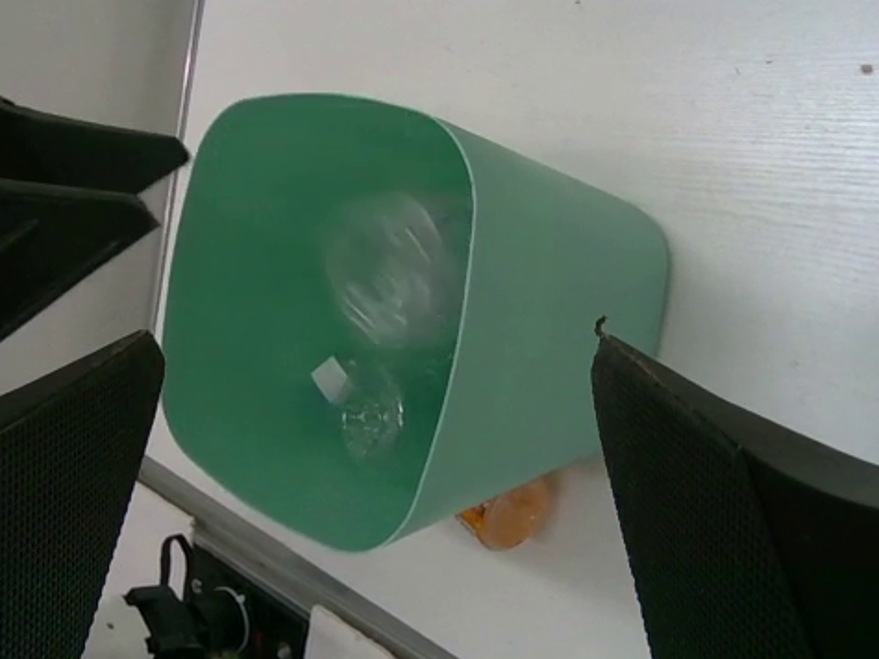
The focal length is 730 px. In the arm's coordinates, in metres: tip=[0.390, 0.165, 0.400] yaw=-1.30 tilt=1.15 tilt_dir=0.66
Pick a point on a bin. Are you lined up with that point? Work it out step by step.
Bin: at (550, 250)
Where the gripper would land, going straight down: (801, 351)
Gap right in the picture ≈ -0.065 m
Gap up in the picture ≈ 0.046 m
Picture right, in the arm's axes = (cos(yaw), sin(yaw)) = (cos(-1.30), sin(-1.30)) = (0.267, -0.964)
Picture up, in the arm's axes = (-sin(yaw), cos(yaw)) = (0.964, 0.267)
Move = gap right × picture right + gap up × picture up = -0.065 × (0.267, -0.964) + 0.046 × (0.964, 0.267) = (0.027, 0.075) m
New position = tip + move = (0.390, 0.165) + (0.027, 0.075) = (0.417, 0.240) m
Length of the move = √(0.027² + 0.075²) = 0.080 m
Lined up (within 0.02 m)? 0.080 ≥ 0.02, so no
